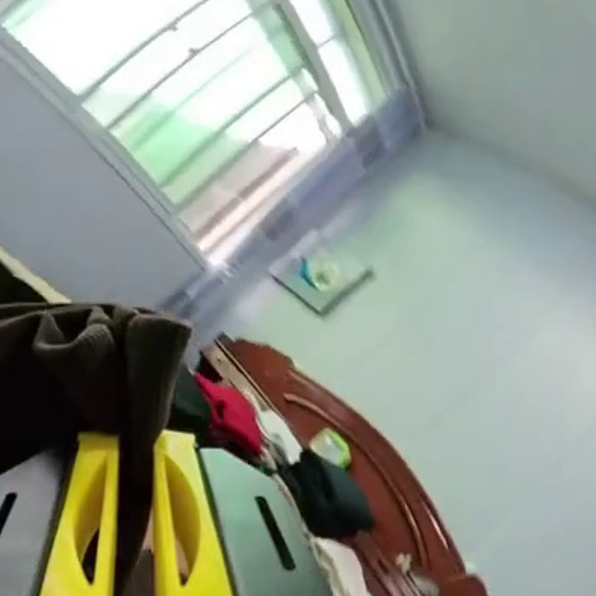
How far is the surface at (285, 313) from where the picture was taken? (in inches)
The surface at (285, 313) sits about 136.4 inches away.
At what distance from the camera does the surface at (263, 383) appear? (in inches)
The depth is 118.4 inches.
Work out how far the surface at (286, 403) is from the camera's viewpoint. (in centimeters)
285.9 centimeters, roughly.
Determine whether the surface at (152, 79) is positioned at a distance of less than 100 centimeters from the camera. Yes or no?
No
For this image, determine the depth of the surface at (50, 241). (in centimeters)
Looks like 245.7 centimeters.
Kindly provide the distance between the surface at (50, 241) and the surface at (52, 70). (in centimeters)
That's roughly 108.9 centimeters.
